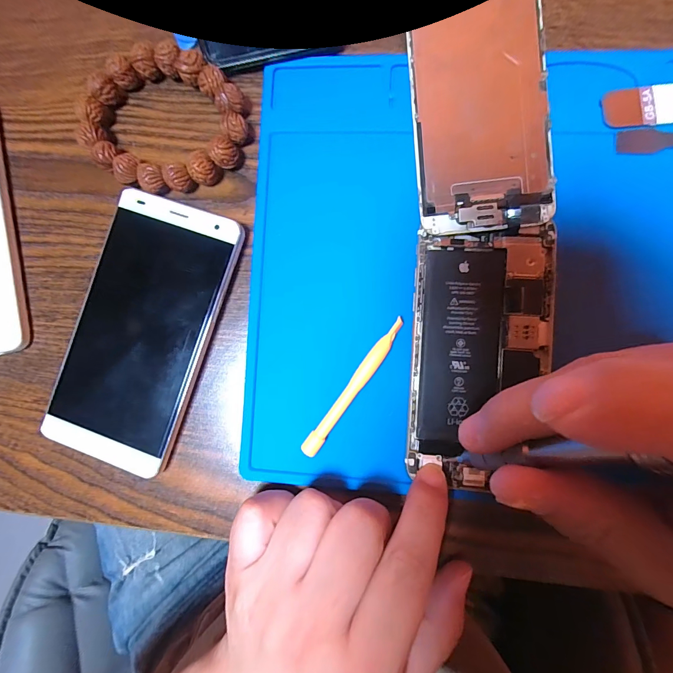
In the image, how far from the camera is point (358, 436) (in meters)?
0.179

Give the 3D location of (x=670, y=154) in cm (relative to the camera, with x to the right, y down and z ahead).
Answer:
(16.5, -9.0, 17.1)

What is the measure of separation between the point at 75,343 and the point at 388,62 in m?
0.226

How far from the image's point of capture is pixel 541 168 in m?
0.167

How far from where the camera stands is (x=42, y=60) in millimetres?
207

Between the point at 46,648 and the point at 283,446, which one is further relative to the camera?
the point at 46,648

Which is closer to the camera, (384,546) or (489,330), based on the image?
(384,546)

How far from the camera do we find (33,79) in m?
0.207

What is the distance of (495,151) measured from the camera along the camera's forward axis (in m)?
0.170

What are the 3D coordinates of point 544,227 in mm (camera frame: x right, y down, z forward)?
(102, -53, 170)

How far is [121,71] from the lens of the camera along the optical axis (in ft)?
0.616

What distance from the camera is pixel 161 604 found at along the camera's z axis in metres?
0.375

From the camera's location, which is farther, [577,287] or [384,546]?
[577,287]

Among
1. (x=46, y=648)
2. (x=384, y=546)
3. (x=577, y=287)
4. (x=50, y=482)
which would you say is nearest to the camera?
(x=384, y=546)

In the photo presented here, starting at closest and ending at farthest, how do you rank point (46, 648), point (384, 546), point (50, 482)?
point (384, 546)
point (50, 482)
point (46, 648)

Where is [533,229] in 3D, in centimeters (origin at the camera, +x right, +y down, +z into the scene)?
(9.7, -5.3, 17.1)

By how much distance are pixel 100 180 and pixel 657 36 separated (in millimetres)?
309

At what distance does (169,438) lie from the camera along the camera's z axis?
18.3 cm

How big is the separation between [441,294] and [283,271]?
0.084m

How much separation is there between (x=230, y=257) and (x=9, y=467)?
175 millimetres

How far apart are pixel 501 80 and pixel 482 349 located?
13.1 cm

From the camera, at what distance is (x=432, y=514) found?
0.149 meters

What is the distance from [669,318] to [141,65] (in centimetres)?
30.3
